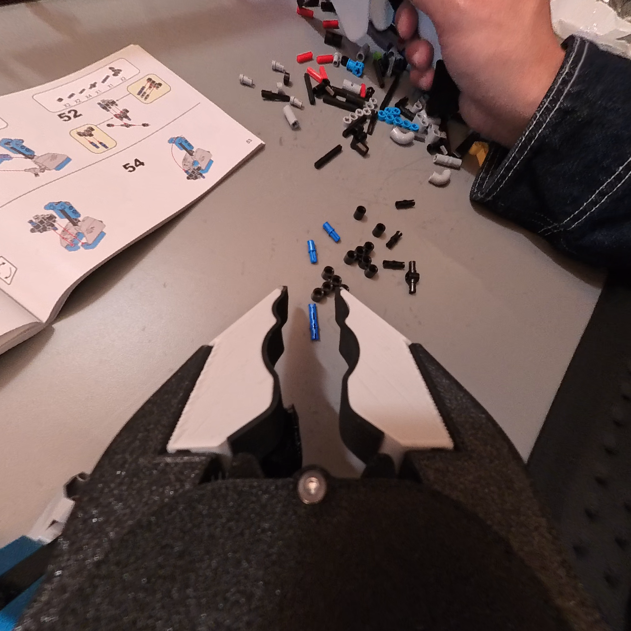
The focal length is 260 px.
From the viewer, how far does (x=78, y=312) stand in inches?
5.88

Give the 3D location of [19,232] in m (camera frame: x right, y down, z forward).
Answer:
(-0.159, -0.044, 0.142)

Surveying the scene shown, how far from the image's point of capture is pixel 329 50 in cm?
24.8

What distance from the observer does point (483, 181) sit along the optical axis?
222mm

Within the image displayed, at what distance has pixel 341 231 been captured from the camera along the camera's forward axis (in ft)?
0.651

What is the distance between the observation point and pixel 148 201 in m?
0.168

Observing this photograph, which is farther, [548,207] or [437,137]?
[437,137]

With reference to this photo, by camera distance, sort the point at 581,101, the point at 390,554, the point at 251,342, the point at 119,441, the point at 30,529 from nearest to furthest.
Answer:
the point at 390,554 < the point at 119,441 < the point at 251,342 < the point at 30,529 < the point at 581,101

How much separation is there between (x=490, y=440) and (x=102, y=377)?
0.579ft

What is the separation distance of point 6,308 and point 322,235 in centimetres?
18.1

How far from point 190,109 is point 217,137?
0.032 meters

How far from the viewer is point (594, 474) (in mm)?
163

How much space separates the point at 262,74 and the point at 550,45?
0.205 m

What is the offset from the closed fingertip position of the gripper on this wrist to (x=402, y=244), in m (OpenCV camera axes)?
(0.068, -0.041, 0.054)

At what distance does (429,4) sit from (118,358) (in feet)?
0.994

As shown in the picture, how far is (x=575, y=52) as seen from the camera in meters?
0.160

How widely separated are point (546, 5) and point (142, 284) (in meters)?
0.304

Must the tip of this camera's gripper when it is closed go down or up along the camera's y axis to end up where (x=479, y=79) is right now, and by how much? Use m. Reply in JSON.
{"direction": "up", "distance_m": 0.154}

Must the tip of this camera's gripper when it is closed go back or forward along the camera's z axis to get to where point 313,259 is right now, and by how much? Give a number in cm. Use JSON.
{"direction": "forward", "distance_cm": 3.0}

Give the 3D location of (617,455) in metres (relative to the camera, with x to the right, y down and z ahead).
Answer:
(0.193, 0.090, 0.169)

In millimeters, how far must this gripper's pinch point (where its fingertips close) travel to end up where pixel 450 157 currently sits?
190

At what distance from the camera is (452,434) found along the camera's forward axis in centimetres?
6.5

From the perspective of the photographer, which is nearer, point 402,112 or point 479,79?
point 479,79

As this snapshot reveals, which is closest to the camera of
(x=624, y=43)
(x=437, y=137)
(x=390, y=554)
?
(x=390, y=554)

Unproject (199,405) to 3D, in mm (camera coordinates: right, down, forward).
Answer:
(-32, 24, 72)

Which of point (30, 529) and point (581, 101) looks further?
point (581, 101)

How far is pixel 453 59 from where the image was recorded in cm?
19.1
